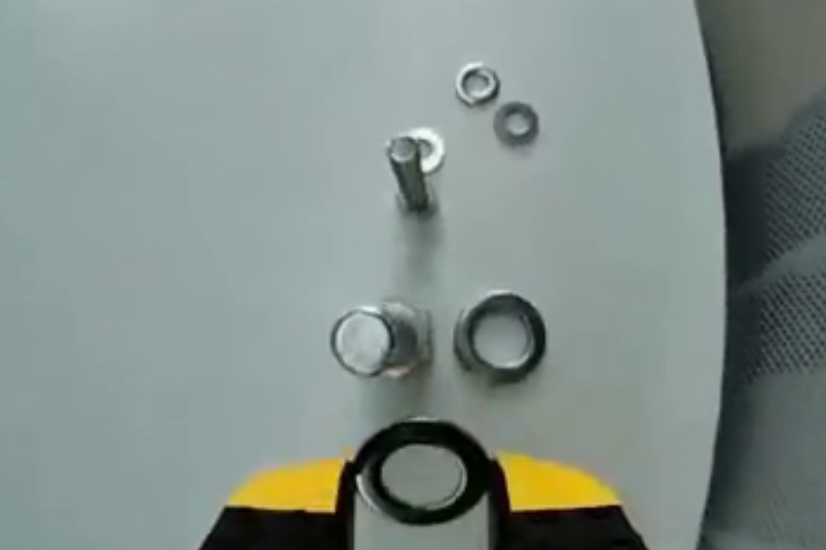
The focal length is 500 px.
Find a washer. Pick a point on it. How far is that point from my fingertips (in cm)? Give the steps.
Where the fingertips would meet: at (402, 432), depth ≈ 12.4 cm
Washer: at (503, 303), depth ≈ 19.4 cm
Forward = object depth - fingertip depth = 19.4 - 12.4 = 7.0 cm
Right of the fingertips ≈ 3.9 cm
Down from the fingertips ≈ -2.6 cm
Straight-line distance = sqrt(forward^2 + right^2 + down^2) = sqrt(7.0^2 + 3.9^2 + (-2.6)^2) = 8.4 cm
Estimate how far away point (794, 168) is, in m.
0.175
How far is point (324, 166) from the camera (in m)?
0.212
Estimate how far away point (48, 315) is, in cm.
21.2
